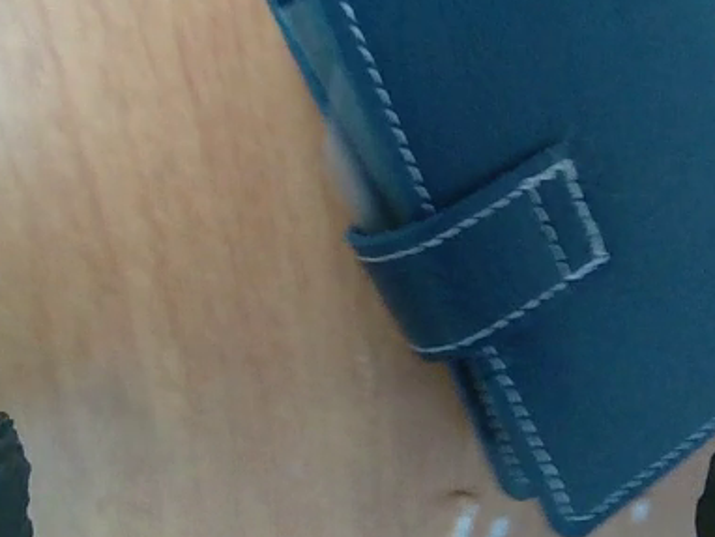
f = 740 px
> What is the distance between the camera and the spot at (231, 283)?
12.2 cm
> What is the distance between the camera and the spot at (189, 352)?
12.3 cm
> What is the distance between the camera and the spot at (58, 128)?
10.6 cm
> What is the distance between the camera and the spot at (706, 528)?
9.6 cm
> What is the distance between the camera and the spot at (652, 421)?
12.8 cm
> What is the distance between the camera and the spot at (0, 496)?
9.2 cm
